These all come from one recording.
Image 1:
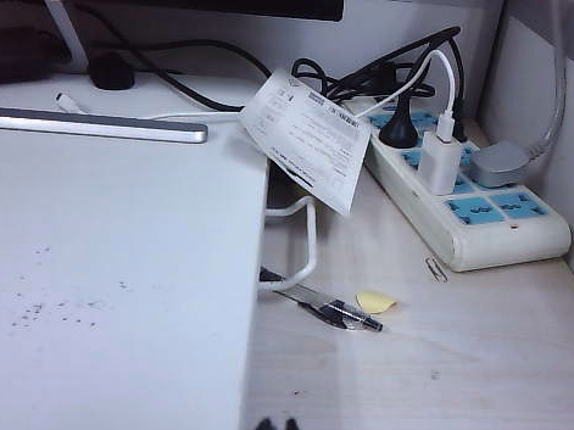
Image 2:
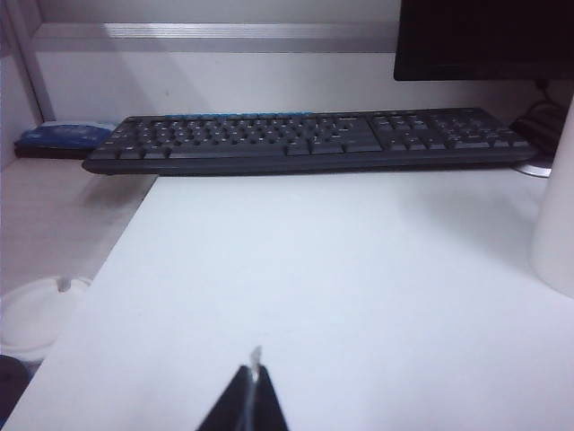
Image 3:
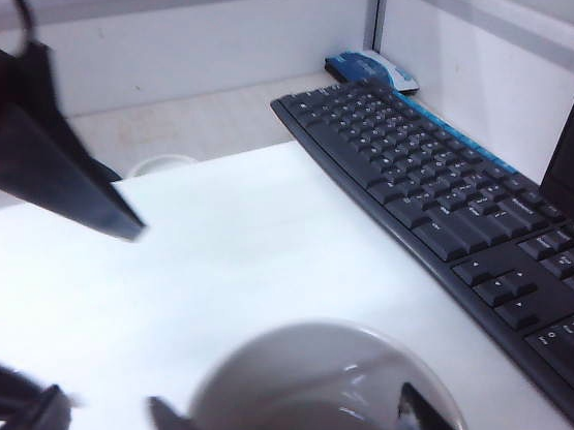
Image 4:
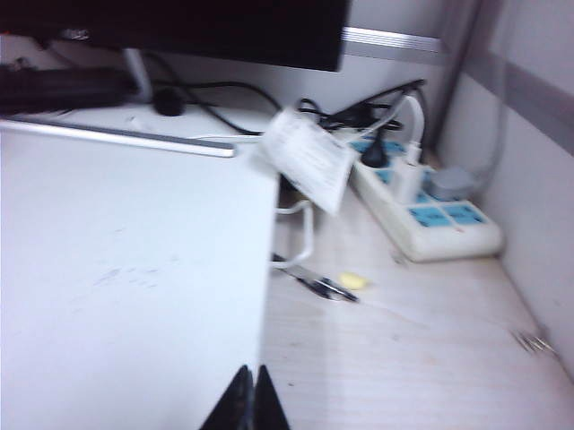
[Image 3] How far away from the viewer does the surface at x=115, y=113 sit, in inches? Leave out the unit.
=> 25.4
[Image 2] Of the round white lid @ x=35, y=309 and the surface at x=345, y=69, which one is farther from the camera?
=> surface at x=345, y=69
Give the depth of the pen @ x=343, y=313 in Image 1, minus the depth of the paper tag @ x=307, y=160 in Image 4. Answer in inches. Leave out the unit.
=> -3.2
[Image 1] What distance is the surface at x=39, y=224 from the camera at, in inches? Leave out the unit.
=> 12.8
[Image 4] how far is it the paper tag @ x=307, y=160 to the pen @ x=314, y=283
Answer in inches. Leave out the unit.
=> 5.7
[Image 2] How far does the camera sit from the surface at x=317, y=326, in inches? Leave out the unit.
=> 9.5
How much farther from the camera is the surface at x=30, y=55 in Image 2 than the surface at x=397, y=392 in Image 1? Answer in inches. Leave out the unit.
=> 10.3
